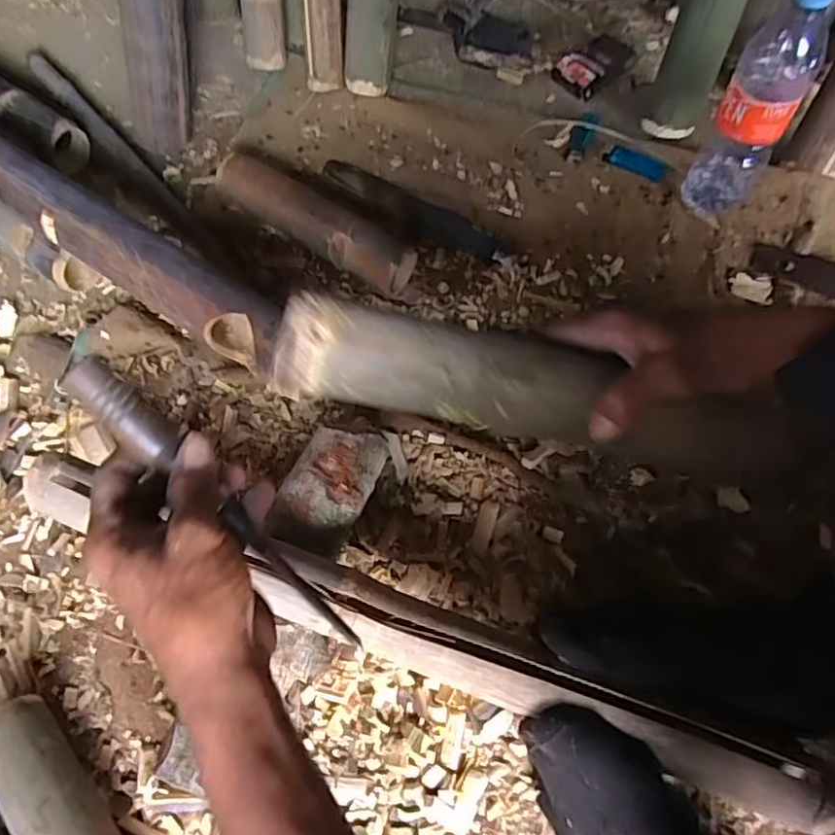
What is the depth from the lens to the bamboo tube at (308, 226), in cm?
72.0
